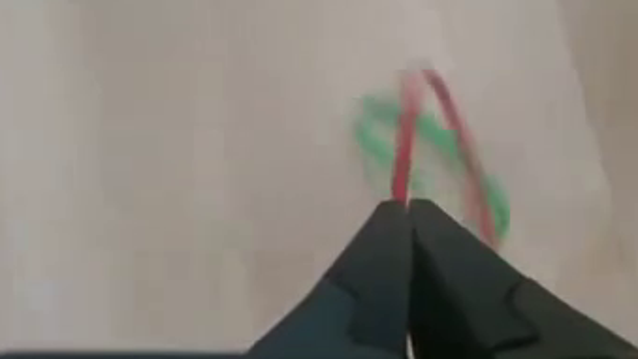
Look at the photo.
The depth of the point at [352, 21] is 23.3 cm.
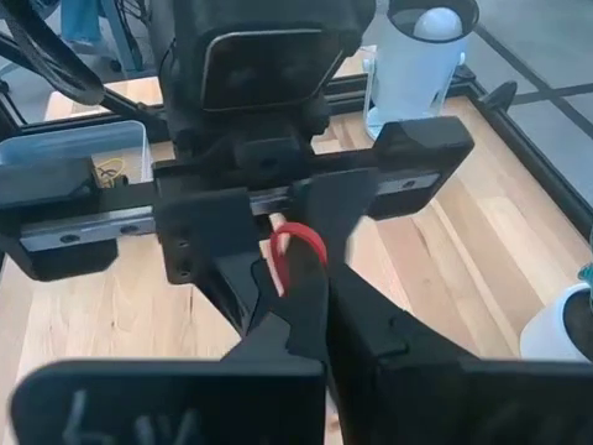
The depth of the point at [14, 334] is 42.6 cm.
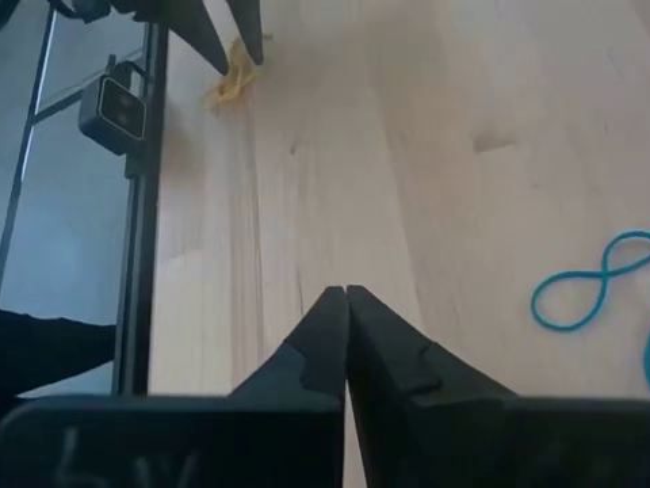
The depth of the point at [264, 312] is 27.1 cm.
